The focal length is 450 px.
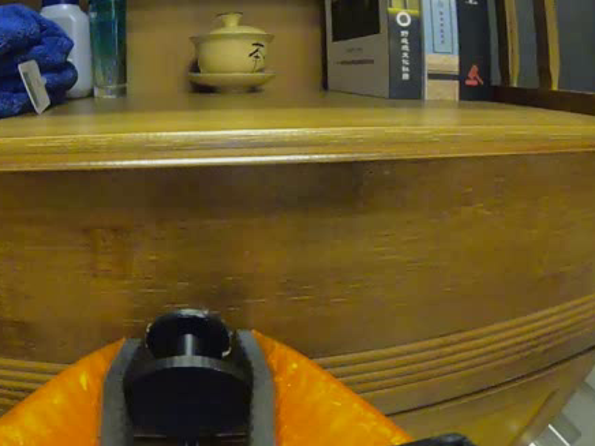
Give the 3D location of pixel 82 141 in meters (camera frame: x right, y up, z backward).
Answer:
(-0.073, 0.031, -0.137)

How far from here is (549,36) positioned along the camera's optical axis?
275mm

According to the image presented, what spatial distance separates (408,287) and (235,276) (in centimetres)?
7.4

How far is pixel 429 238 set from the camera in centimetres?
17.9

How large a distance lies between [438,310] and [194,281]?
111 mm

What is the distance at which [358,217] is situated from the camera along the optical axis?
167mm

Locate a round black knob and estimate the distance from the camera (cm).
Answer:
(187, 371), 12.0 cm

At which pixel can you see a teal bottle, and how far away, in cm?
(108, 30), 36.0 cm

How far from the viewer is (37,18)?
24.9 centimetres

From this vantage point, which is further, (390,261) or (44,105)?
(44,105)

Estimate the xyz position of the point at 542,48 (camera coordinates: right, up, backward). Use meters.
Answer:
(0.202, 0.142, -0.287)

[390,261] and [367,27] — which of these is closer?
[390,261]

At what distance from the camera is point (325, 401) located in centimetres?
11.6

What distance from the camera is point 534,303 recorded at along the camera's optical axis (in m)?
0.211

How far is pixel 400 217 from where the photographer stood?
0.172 metres

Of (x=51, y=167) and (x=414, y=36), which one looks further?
(x=414, y=36)

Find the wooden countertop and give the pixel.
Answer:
(261,126)

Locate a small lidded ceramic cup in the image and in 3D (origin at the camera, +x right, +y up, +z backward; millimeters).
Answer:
(232, 52), at (-56, 185, -393)

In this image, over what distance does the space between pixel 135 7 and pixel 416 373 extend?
489mm

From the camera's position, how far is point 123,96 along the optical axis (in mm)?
399

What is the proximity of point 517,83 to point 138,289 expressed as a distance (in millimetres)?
345
